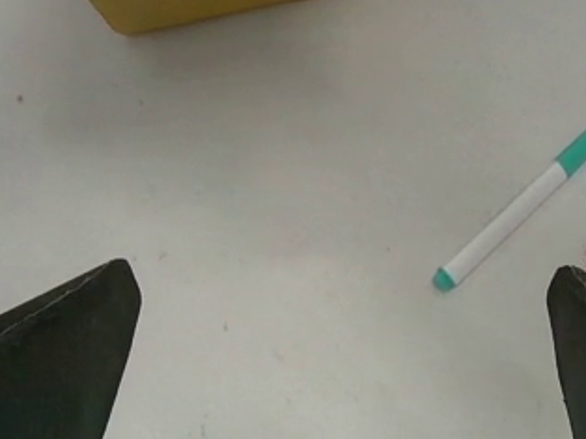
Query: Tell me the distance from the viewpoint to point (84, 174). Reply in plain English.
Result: Point (84, 174) is at a depth of 19.9 inches.
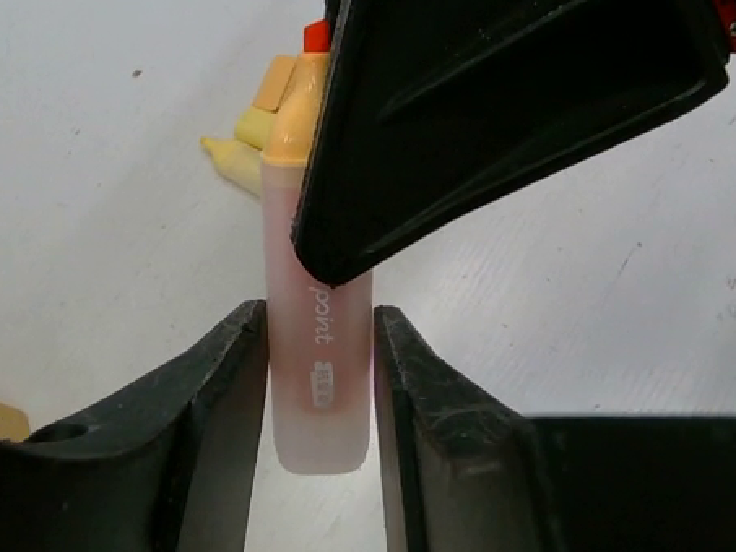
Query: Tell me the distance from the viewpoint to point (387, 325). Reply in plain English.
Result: Point (387, 325) is at a depth of 5.0 inches.
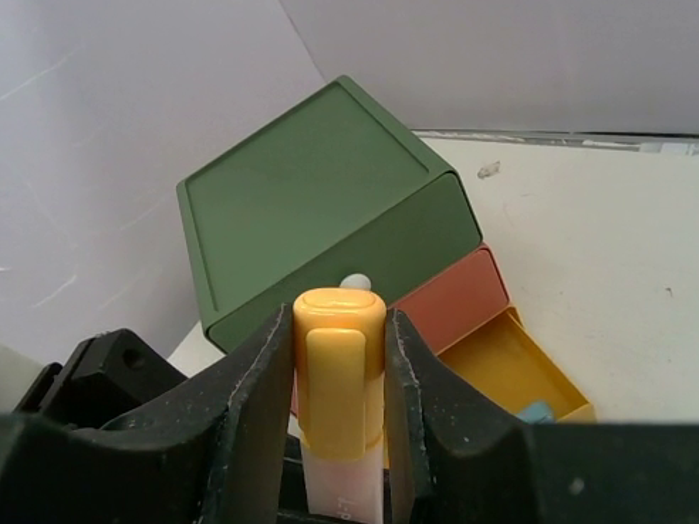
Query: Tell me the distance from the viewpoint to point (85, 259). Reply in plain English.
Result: Point (85, 259) is at a depth of 26.0 inches.
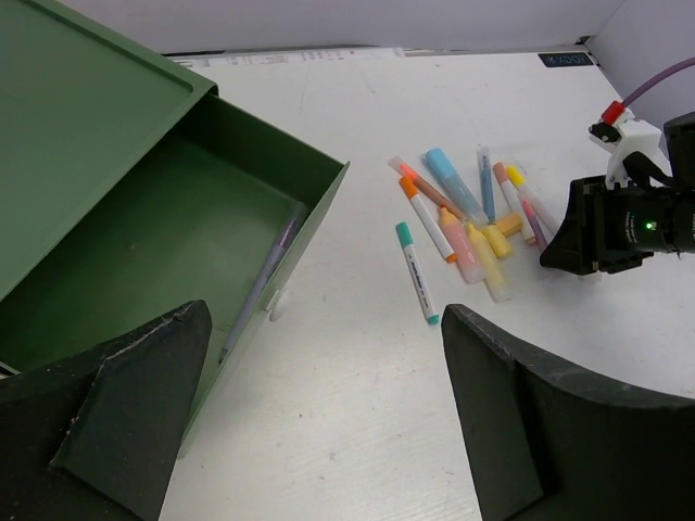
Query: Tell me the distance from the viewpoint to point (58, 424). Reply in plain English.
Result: Point (58, 424) is at a depth of 2.9 inches.
